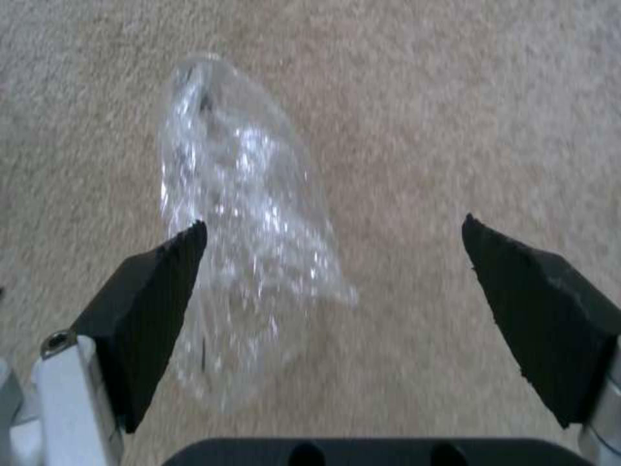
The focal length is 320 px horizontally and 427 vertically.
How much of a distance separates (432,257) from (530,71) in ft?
0.474

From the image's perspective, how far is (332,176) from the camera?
0.216 m

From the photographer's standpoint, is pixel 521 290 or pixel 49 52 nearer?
pixel 521 290

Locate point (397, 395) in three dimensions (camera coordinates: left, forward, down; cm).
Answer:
(-5.3, 19.4, 7.6)

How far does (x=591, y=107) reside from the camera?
245 mm

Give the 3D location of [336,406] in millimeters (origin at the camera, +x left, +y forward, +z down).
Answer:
(-14, 190, 80)

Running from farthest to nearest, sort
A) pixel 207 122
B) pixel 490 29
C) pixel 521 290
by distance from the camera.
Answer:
pixel 490 29, pixel 207 122, pixel 521 290

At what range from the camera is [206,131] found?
0.198 m

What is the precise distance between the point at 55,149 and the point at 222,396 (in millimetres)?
163

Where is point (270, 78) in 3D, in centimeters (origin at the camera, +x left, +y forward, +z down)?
(3.0, 22.7, -8.2)

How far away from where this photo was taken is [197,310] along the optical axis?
0.192m

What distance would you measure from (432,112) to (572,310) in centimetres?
17.7

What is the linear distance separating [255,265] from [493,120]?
19.2 cm

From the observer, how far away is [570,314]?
0.077 m

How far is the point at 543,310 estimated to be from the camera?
8.5 cm

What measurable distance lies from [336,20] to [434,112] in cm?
9.1

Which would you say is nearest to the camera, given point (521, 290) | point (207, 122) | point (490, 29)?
point (521, 290)

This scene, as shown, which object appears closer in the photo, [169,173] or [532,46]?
[169,173]

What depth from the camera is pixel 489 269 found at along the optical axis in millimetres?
108

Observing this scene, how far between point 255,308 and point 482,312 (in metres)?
0.148

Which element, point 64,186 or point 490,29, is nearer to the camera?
point 64,186

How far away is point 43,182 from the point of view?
0.201 m

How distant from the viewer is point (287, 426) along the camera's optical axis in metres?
0.186
